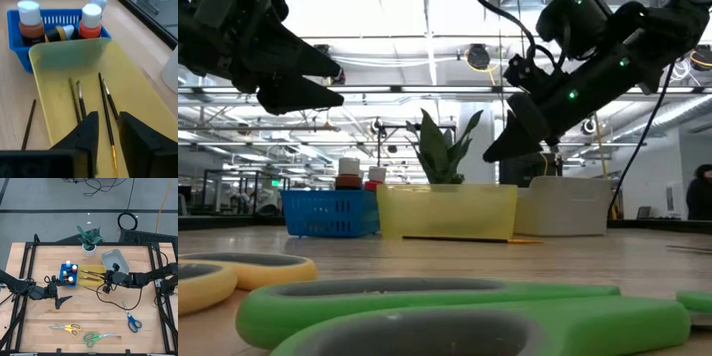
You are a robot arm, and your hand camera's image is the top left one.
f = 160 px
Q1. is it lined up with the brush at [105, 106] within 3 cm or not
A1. No

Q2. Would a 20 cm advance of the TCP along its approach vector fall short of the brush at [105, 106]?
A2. No

